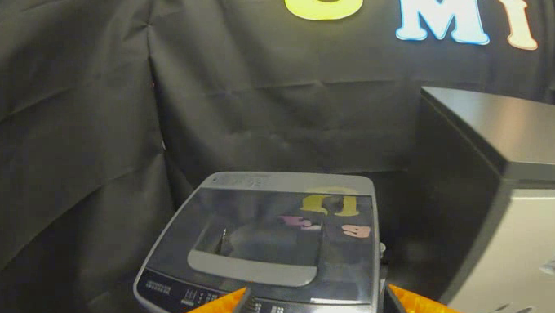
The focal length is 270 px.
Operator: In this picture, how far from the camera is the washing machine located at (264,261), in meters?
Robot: About 0.373 meters.
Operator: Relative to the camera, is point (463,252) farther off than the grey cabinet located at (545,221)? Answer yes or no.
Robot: Yes
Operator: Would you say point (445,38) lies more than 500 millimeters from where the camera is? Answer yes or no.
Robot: Yes
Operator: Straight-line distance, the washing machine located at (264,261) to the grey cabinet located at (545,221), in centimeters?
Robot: About 36.7 centimeters, straight-line.
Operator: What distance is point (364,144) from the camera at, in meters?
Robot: Maybe 0.898 meters.
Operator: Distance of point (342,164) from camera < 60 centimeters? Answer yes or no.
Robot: No
